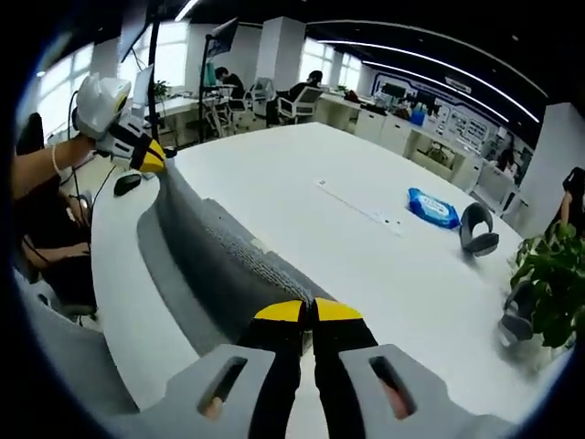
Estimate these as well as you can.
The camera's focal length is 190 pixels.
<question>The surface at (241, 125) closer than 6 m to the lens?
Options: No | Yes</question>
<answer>Yes</answer>
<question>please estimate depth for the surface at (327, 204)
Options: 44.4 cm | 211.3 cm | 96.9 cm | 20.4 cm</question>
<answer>44.4 cm</answer>
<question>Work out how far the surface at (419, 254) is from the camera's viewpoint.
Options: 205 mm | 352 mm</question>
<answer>352 mm</answer>
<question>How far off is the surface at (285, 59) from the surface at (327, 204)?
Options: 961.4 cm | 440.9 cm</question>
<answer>440.9 cm</answer>
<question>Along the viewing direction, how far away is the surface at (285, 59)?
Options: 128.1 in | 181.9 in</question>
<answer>128.1 in</answer>
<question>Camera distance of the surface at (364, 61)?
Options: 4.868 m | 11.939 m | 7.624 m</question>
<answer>4.868 m</answer>
